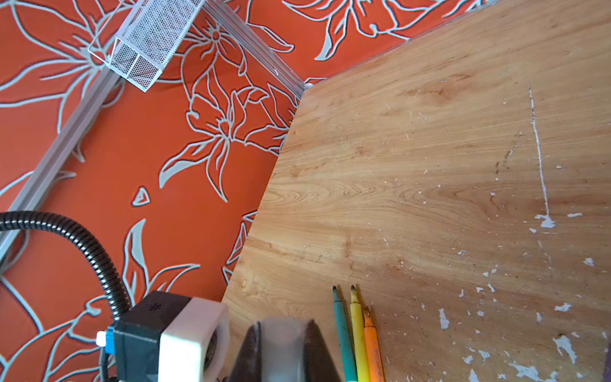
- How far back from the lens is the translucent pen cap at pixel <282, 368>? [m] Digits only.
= 0.087
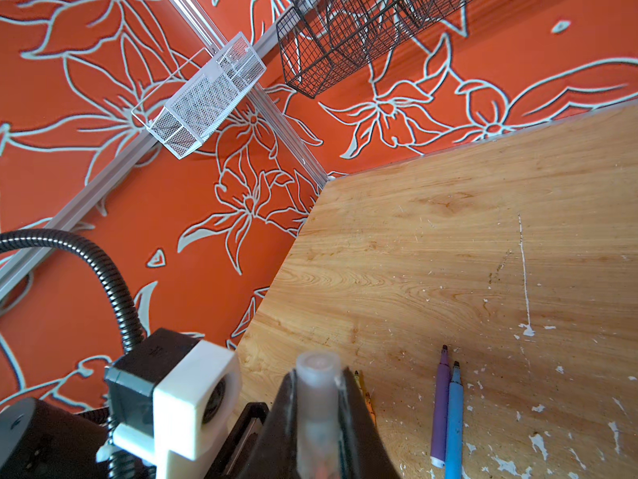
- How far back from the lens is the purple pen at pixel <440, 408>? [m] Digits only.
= 0.321
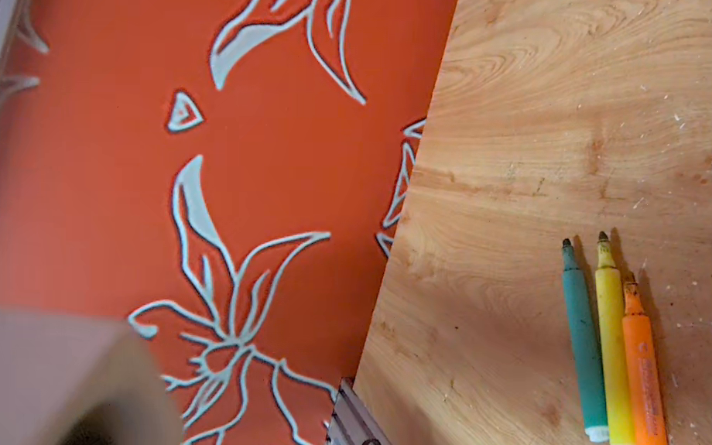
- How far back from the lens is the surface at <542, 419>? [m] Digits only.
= 0.330
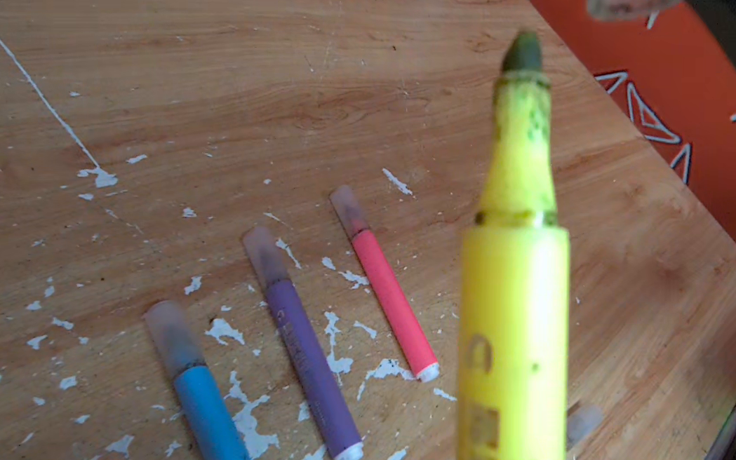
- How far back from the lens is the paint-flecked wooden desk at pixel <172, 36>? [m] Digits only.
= 0.385
